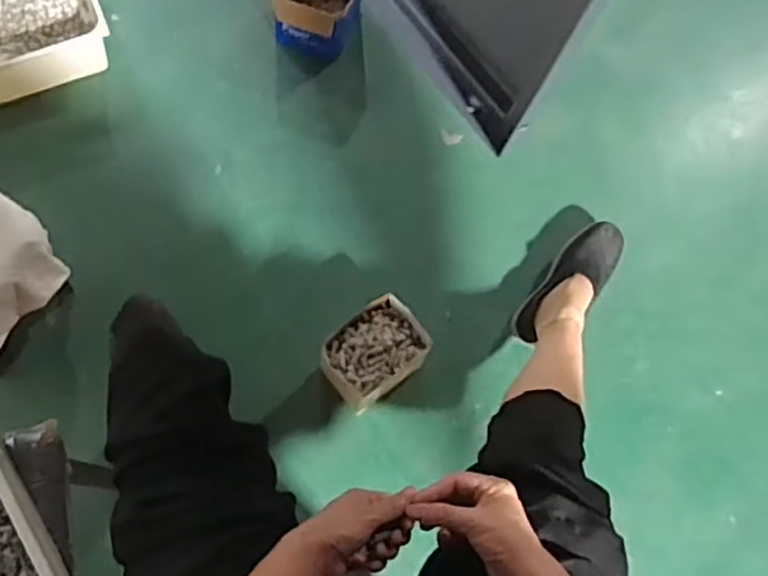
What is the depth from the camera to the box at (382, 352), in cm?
111.0
